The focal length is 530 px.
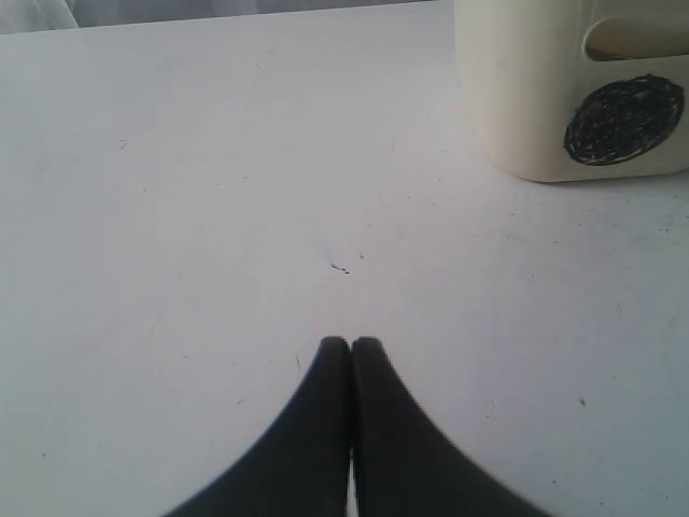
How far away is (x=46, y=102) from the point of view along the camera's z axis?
20.92 inches

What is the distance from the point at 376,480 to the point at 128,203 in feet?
1.207

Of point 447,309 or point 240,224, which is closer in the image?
point 447,309

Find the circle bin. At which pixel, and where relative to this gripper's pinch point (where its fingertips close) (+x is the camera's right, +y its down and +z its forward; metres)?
[538, 108], offset (0.116, -0.108, 0.200)

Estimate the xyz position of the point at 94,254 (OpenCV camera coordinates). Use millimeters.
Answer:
(-164, 13, 352)

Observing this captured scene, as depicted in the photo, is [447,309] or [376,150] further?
[376,150]

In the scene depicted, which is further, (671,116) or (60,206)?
(60,206)

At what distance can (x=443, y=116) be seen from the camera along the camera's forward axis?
1.461 ft

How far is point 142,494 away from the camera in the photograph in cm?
22.9

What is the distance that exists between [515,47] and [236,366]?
234 millimetres

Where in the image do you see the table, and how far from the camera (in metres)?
(216, 215), 0.372 metres

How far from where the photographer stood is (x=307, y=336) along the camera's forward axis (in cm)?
28.5

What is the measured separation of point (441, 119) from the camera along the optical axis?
44.3cm

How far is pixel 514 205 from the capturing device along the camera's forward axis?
35.3cm

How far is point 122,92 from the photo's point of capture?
1.752 feet

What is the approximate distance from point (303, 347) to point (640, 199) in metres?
0.239

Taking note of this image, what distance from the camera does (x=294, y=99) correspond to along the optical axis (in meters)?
0.491

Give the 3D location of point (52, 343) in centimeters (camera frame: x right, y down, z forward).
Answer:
(-16.2, 6.0, 29.8)

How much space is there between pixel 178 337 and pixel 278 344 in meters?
0.057
